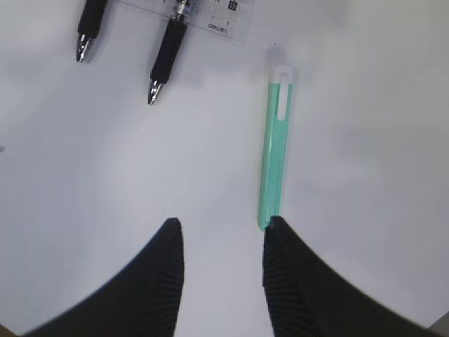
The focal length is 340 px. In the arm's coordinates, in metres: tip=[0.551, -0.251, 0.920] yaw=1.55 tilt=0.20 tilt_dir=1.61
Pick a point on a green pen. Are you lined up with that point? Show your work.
Green pen: pixel (281, 81)
Going straight down, the gripper lands at: (181, 118)
Gap right in the image: about 0.068 m
Gap up in the image: about 0.024 m
Image right, in the arm's axes = (cos(yaw), sin(yaw)) = (cos(1.55), sin(1.55)) = (0.021, 1.000)
Image up, in the arm's axes = (-sin(yaw), cos(yaw)) = (-1.000, 0.021)
Move = gap right * image right + gap up * image up = 0.068 * (0.021, 1.000) + 0.024 * (-1.000, 0.021) = (-0.023, 0.069) m
New position = tip + move = (0.551, -0.251) + (-0.023, 0.069) = (0.528, -0.182) m
Length of the move = sqrt((-0.023)^2 + 0.069^2) = 0.073 m
Lined up (within 0.02 m)? 0.073 >= 0.02, so no
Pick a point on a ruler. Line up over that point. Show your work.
Ruler: pixel (223, 17)
Going straight down, the gripper lands at: (181, 118)
Gap right in the image: about 0.031 m
Gap up in the image: about 0.064 m
Image right, in the arm's axes = (cos(yaw), sin(yaw)) = (cos(1.55), sin(1.55)) = (0.021, 1.000)
Image up, in the arm's axes = (-sin(yaw), cos(yaw)) = (-1.000, 0.021)
Move = gap right * image right + gap up * image up = 0.031 * (0.021, 1.000) + 0.064 * (-1.000, 0.021) = (-0.063, 0.032) m
New position = tip + move = (0.551, -0.251) + (-0.063, 0.032) = (0.488, -0.219) m
Length of the move = sqrt((-0.063)^2 + 0.032^2) = 0.071 m
Lined up before moving (within 0.02 m)? 0.071 >= 0.02, so no
